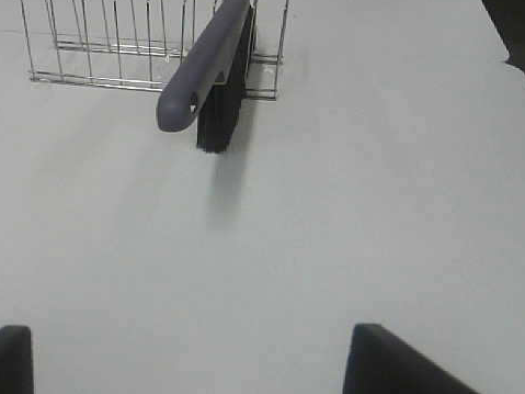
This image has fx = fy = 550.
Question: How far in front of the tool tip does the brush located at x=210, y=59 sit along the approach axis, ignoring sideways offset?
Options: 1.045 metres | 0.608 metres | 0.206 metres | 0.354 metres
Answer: 0.354 metres

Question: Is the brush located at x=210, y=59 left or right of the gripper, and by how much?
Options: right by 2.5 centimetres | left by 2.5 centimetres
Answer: right by 2.5 centimetres

